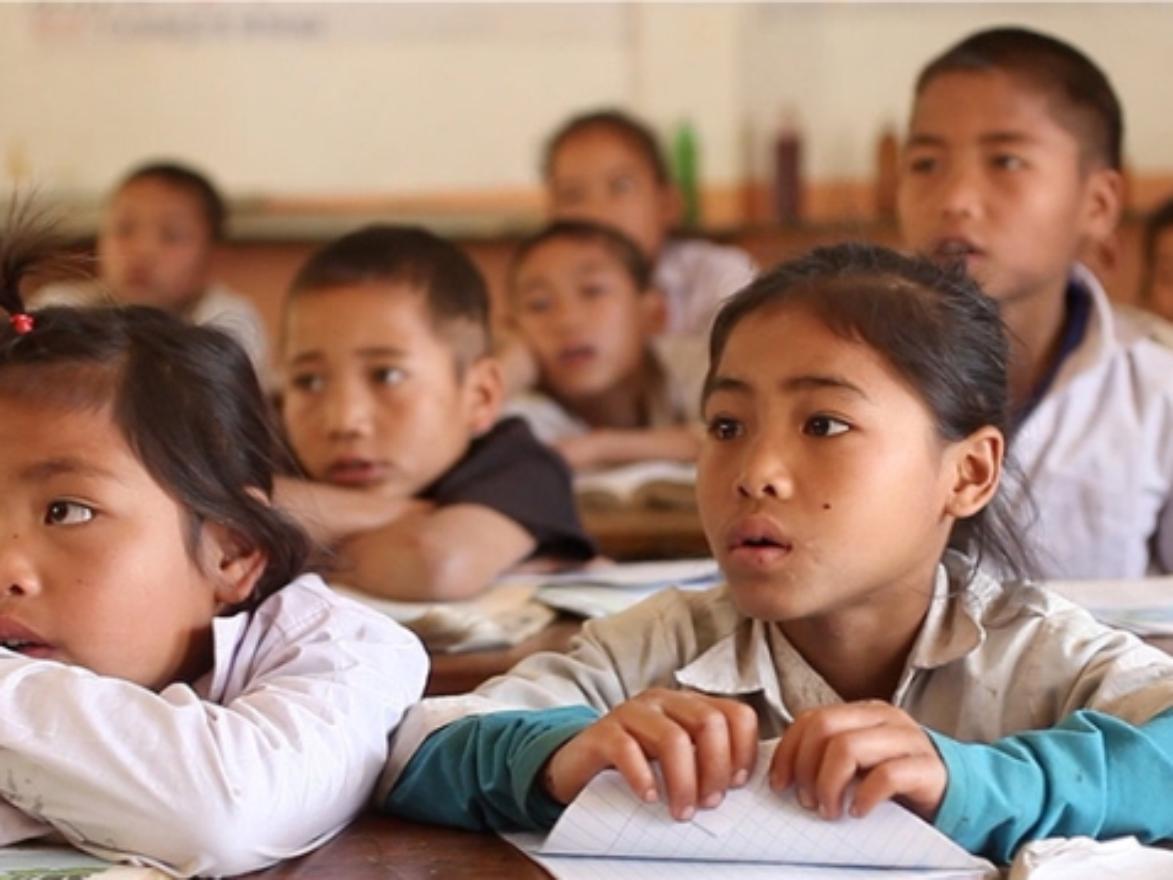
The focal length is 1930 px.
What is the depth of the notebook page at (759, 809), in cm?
111.0
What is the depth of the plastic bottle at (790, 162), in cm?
551.2
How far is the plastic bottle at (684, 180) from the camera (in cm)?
557.8
